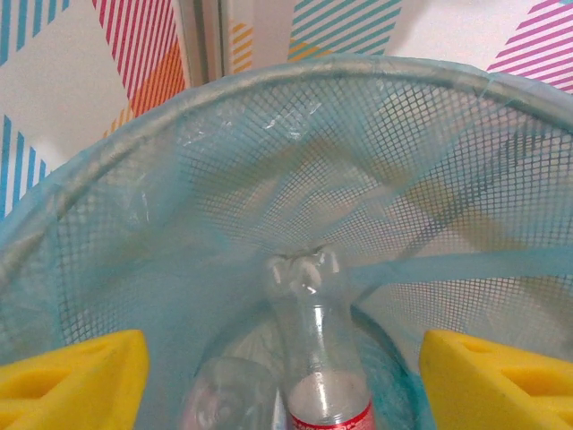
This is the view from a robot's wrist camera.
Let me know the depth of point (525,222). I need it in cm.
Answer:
17.0 centimeters
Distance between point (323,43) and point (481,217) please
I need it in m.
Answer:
0.225 meters
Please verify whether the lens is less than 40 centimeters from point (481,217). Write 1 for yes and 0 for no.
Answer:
1
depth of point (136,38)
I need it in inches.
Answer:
10.5 inches
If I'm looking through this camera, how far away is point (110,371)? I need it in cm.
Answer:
7.5 centimeters
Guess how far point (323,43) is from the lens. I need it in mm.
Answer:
327 millimeters
